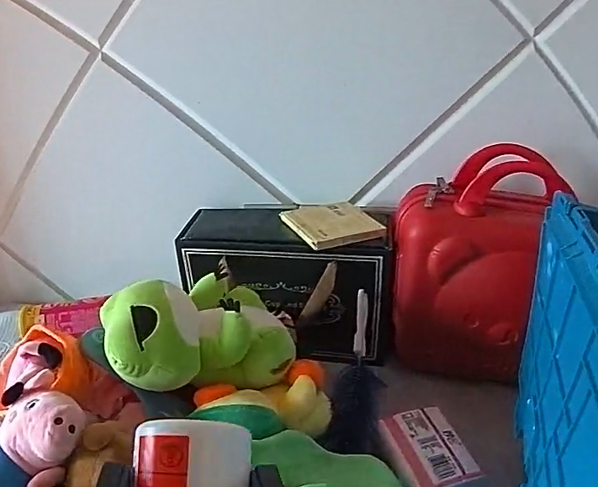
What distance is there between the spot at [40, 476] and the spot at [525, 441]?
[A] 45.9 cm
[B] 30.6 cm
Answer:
A
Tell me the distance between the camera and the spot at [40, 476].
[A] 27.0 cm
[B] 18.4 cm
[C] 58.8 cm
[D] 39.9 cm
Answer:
D
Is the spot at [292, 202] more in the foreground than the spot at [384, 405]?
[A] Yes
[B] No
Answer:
B
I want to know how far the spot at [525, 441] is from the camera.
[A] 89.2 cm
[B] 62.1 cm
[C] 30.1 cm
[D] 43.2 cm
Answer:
D
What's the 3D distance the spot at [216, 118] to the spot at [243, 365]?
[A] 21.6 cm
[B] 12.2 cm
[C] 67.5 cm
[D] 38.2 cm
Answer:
D
